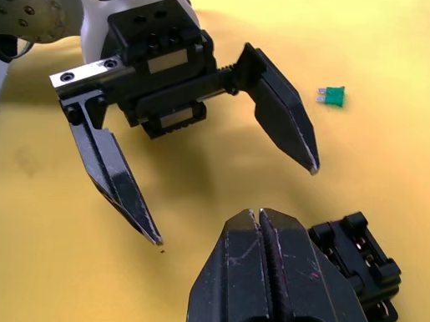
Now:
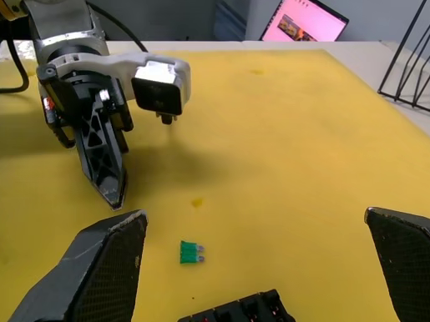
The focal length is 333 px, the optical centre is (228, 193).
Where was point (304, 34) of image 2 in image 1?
out of view
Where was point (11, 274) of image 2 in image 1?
[55, 184]
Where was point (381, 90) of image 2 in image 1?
out of view
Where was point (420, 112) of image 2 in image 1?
out of view
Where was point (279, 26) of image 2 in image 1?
out of view
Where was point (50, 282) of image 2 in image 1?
on the gripper
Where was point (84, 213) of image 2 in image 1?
hidden
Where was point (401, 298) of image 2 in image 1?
on the gripper
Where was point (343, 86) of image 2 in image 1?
out of view
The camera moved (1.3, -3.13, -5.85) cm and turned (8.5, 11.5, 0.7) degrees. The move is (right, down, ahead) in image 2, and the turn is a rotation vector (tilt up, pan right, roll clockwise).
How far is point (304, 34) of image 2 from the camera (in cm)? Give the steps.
In image 1: out of view, so can't triangulate
Depth by eye ~ 113.1 cm
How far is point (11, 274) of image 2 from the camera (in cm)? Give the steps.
In image 1: (55, 184)
Lens distortion: small
With the camera's turn undone = (55, 184) rotated by (-8.5, -11.5, -0.7) degrees = (-43, 239)
Disparity in x = -43 - 11 = -54 px
Pixels from centre = -43 - 228 = -271 px
Depth = (focal length * move right - pixels from centre * move ahead) / disparity = (333 * 1.3 - (-271) * (-5.85)) / (-54) = (432.9 - 1585.35) / (-54) = -1152.45 / (-54) = 21.3 cm
